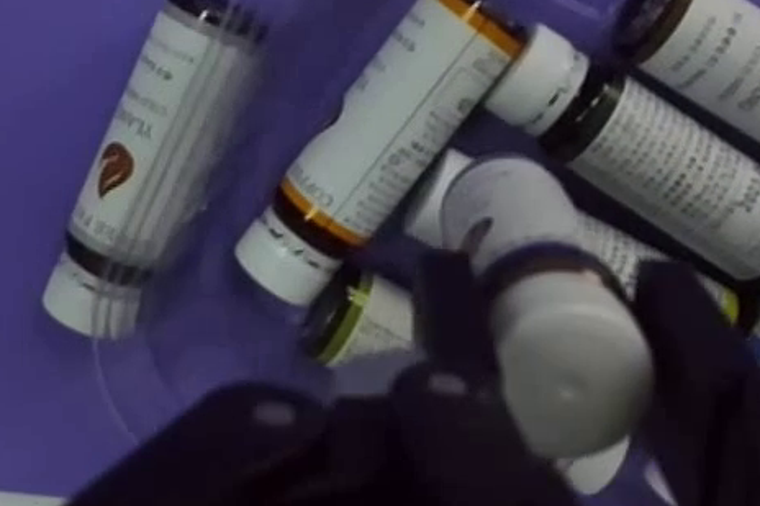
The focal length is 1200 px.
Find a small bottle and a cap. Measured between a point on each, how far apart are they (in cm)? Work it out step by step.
Small bottle: pixel (436, 67), depth ≈ 25.1 cm
Cap: pixel (574, 354), depth ≈ 15.5 cm
Gap across the image ≈ 4.9 cm
Depth gap = 25.1 − 15.5 = 9.6 cm
Straight-line distance = √(gap across the image² + depth gap²) = √(4.9² + 9.6²) = 10.8 cm
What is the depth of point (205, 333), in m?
0.290
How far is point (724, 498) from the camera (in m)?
0.140
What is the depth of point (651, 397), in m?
0.158
